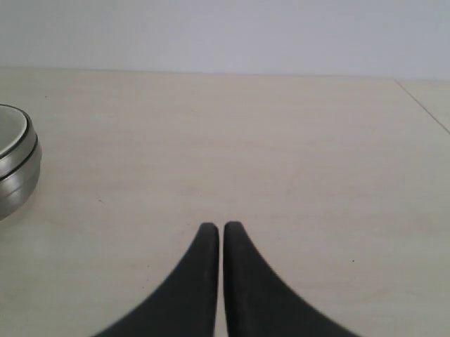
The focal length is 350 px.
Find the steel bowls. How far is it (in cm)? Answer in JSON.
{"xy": [17, 176], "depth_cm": 31.6}
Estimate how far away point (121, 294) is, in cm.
27.8
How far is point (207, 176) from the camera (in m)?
0.41
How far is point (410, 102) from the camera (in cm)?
60.3
